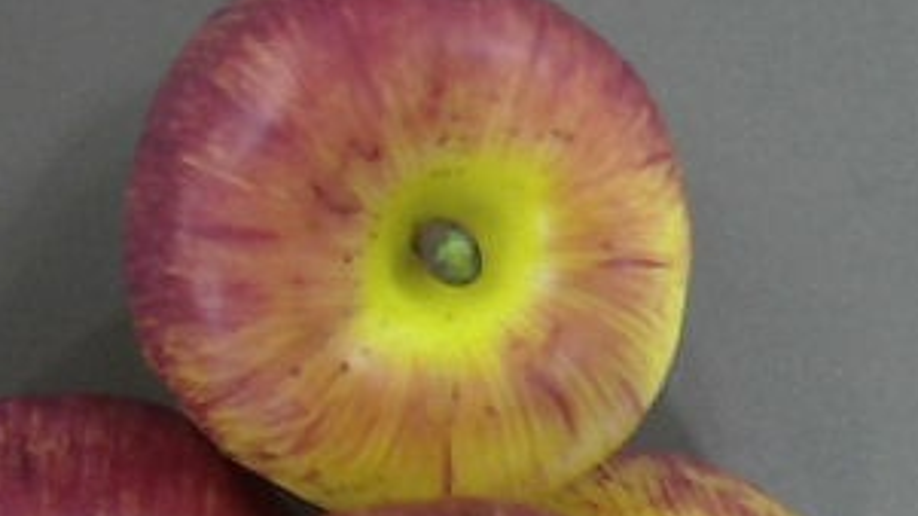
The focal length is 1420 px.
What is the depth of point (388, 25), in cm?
16.1
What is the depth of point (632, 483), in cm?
18.3
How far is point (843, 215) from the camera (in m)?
0.23
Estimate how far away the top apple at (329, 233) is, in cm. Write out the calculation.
Actual size ~ 6.6 cm
Edge pixels: (126, 233), (687, 233)
Size in pixels = 687 - 126 = 561 px
Depth = focal length * actual size / size in pixels = 1420 * 6.6 / 561 = 16.7 cm
